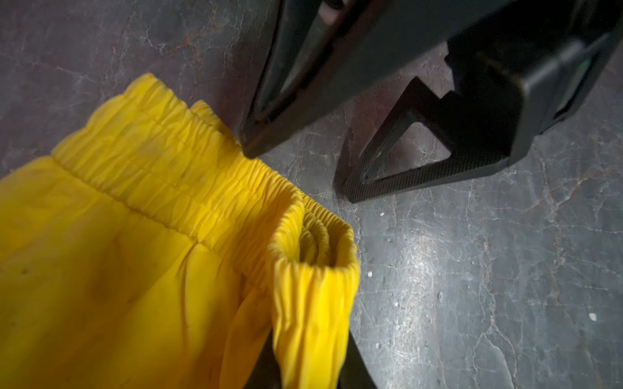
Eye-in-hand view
1. Taking depth into account, what's the distance between the point at x=456, y=290 and the point at x=362, y=273 (cm)? Round it. Number only.
6
2. quick q: the waistband @ x=175, y=158 under 29 cm from the cam?
Yes.
3. Say the depth of the point at x=216, y=87. (in cm) Round it. Number only.
17
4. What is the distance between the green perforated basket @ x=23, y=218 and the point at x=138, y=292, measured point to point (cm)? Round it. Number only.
Can't see any green perforated basket.
